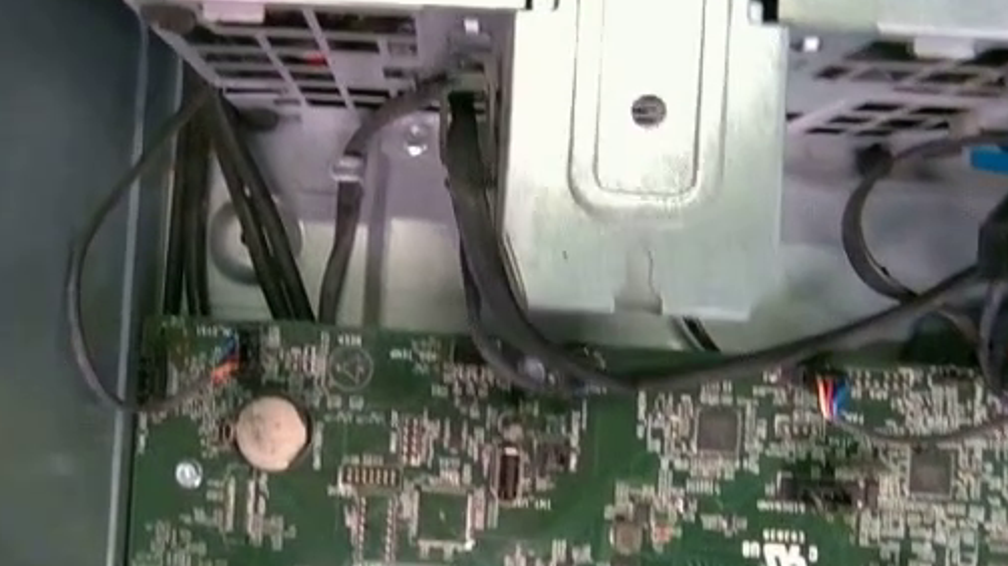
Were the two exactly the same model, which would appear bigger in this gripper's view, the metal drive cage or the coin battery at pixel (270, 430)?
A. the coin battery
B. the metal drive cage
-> B
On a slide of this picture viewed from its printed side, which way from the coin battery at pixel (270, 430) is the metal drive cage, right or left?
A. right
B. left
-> A
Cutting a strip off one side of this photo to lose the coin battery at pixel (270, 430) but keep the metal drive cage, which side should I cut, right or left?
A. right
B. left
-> B
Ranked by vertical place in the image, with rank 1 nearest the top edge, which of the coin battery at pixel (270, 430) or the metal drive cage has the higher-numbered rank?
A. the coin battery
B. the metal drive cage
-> A
